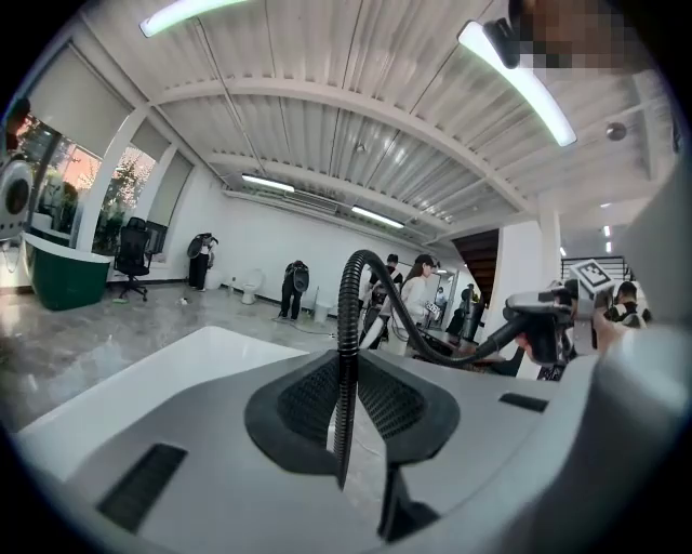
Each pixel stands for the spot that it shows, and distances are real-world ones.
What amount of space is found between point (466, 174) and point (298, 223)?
3628mm

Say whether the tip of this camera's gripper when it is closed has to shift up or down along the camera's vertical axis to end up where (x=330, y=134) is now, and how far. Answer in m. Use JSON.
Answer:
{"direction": "up", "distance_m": 1.833}

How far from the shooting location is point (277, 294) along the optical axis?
392.9cm

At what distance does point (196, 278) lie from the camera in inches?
109.72

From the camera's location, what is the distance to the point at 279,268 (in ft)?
12.882

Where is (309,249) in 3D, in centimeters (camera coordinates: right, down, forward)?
(-89.6, -58.9, 404.9)

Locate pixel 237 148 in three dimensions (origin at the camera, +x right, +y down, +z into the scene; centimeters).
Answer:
(-194.2, -223.4, 219.9)

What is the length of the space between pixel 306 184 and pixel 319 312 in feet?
9.137

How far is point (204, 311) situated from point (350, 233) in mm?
3624

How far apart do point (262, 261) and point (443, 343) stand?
159.51 inches

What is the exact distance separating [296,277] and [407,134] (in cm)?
278.8

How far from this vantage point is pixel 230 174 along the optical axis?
9.958 ft

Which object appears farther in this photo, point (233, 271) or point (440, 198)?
point (233, 271)

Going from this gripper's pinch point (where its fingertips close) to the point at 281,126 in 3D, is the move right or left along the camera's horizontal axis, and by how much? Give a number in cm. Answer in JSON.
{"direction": "left", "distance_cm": 85.4}

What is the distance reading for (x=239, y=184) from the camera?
11.889ft

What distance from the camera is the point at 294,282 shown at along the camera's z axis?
3.007 meters

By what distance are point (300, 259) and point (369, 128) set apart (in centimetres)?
316.3

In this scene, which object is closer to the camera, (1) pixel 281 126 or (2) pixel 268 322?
(1) pixel 281 126

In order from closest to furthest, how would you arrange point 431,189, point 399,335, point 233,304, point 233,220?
point 399,335 → point 431,189 → point 233,304 → point 233,220

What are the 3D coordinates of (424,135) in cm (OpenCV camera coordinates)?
(77.4, -134.1, 122.7)

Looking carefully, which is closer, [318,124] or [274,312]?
[318,124]

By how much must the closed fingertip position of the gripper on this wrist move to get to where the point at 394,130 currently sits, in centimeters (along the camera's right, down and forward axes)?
(54.0, -165.1, 133.9)

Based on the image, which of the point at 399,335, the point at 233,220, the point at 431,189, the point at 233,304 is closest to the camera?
the point at 399,335

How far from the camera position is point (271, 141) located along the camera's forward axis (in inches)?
77.93

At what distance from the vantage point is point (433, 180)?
2.045m

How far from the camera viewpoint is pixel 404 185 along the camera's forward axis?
2410 millimetres

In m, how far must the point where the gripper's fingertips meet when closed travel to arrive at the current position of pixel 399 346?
1.682
